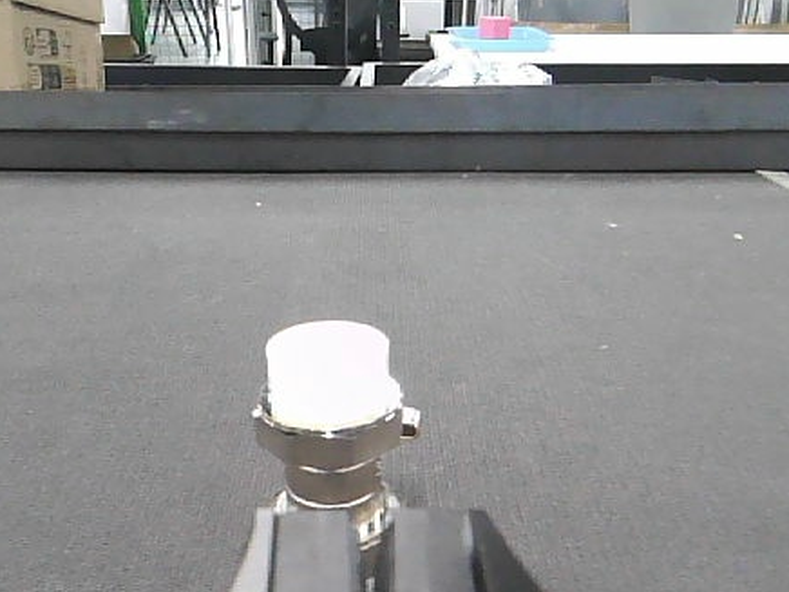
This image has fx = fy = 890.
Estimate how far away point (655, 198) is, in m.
0.787
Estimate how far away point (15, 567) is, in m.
0.336
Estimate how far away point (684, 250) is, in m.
0.657
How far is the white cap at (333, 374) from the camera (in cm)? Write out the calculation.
Physical size ≈ 4.2 cm
Opposite edges: (269, 377), (388, 373)
Size in pixels = √((388 - 269)² + (377 - 373)²) = 119 px
Depth = focal length · physical size / size in pixels = 890 · 4.2 / 119 = 31.4 cm
